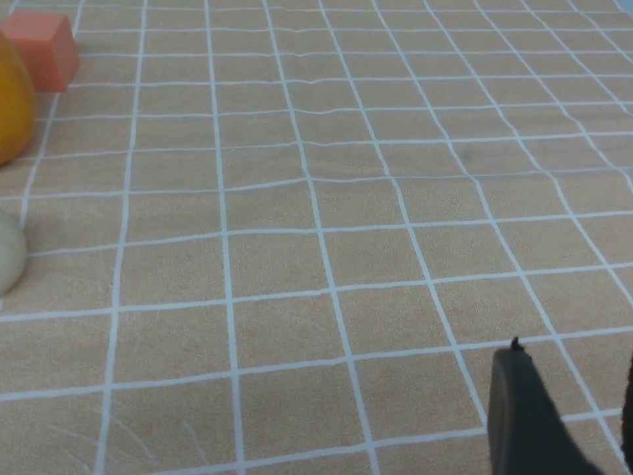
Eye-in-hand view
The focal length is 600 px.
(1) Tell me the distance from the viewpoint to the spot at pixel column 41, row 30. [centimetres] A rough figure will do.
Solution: 38
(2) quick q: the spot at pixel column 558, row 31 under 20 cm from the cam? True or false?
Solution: False
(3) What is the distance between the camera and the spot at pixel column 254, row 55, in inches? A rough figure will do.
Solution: 18
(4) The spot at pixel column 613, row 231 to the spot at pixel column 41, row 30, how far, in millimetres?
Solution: 358
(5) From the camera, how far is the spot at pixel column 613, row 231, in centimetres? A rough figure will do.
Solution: 32
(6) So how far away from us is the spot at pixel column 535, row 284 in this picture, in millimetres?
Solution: 292
